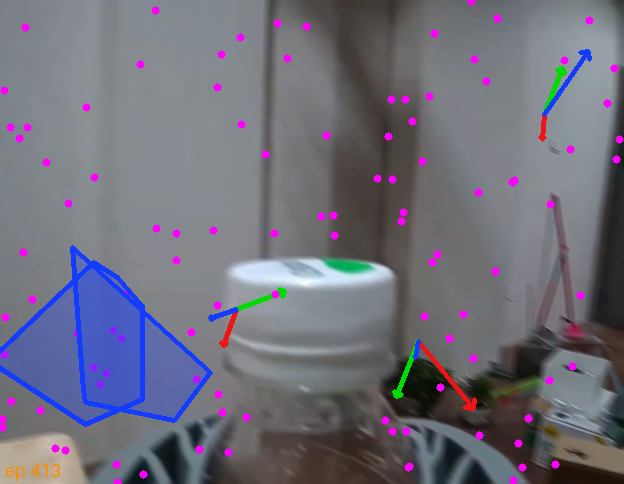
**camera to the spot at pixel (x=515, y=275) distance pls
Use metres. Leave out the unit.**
3.20

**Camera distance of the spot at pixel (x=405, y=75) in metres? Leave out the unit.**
2.20

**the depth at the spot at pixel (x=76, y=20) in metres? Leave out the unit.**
1.46

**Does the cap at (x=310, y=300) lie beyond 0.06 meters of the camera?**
yes

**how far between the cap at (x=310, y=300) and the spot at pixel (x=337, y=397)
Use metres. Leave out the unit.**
0.02

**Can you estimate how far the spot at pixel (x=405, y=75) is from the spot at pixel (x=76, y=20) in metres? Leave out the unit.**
1.38

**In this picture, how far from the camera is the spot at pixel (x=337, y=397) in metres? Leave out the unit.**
0.09

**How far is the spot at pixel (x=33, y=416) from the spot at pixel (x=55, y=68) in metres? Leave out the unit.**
1.12

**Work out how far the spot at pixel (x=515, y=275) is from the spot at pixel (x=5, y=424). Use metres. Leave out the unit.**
3.00

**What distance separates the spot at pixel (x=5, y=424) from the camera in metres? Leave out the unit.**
1.43

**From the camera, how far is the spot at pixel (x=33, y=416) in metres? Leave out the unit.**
1.48

